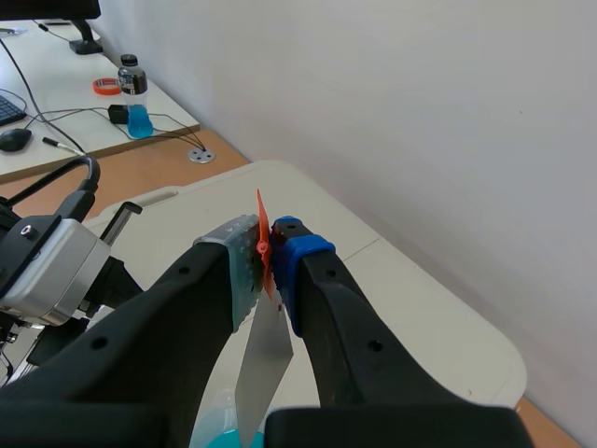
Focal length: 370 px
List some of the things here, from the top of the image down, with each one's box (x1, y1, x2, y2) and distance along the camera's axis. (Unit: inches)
- clear plastic bottle: [118, 54, 153, 138]; 37.0 in
- black keyboard: [0, 96, 27, 126]; 39.7 in
- black power adapter: [108, 105, 129, 125]; 41.7 in
- black computer mouse: [0, 129, 32, 152]; 36.1 in

